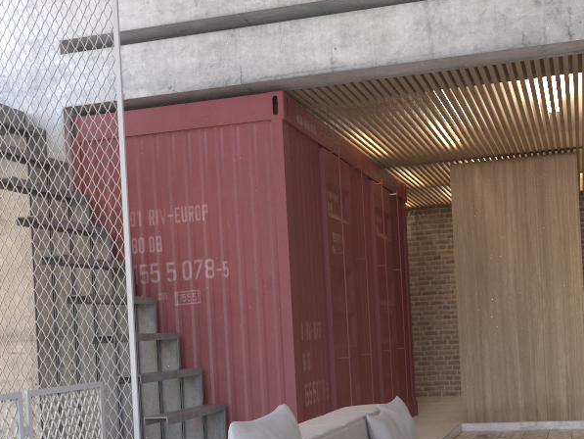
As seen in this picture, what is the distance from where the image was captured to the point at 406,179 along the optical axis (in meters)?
11.7

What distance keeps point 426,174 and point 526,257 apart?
1974mm

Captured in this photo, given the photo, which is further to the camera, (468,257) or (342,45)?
(468,257)

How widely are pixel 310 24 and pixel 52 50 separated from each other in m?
2.27

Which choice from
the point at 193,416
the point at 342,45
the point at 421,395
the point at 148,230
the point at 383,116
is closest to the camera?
the point at 193,416

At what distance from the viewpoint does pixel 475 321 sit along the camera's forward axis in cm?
1001

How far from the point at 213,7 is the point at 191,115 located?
2.81 feet

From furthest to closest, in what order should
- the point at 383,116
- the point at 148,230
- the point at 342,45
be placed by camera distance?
the point at 383,116 > the point at 148,230 > the point at 342,45

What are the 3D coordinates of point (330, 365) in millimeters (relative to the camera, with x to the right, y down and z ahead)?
(344, 1319, 7717)

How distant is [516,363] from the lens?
9795mm

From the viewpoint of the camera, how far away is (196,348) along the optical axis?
23.1 ft

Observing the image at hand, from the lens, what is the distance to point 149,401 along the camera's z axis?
7.00m

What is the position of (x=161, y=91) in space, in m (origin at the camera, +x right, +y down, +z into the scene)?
(-1.04, -1.01, 7.25)

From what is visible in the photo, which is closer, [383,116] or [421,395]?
[383,116]

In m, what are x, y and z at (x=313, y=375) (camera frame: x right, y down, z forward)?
(0.18, 1.33, 7.23)

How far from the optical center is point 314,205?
7.69 metres

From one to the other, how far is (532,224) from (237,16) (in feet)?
15.0

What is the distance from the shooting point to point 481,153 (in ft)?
32.9

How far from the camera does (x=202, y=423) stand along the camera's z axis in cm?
683

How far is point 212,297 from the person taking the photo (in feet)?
23.1

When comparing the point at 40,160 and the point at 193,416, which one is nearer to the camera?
the point at 193,416

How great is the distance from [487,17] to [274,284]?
258 centimetres

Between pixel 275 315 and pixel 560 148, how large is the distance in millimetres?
4735
